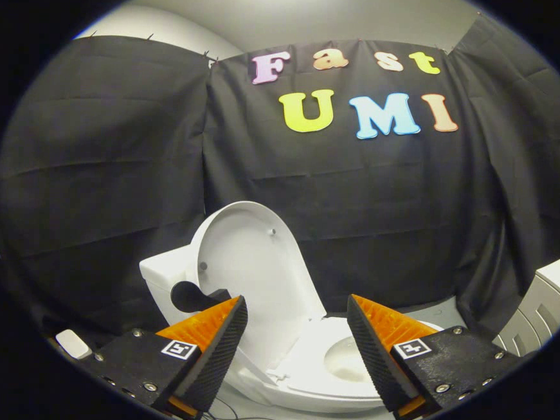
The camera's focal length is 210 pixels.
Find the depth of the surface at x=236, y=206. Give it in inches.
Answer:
16.6 in
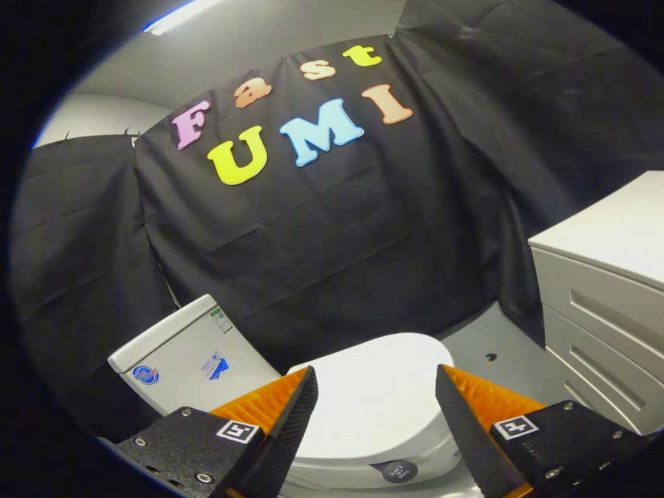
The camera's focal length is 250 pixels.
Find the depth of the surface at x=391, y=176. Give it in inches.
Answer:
46.0 in
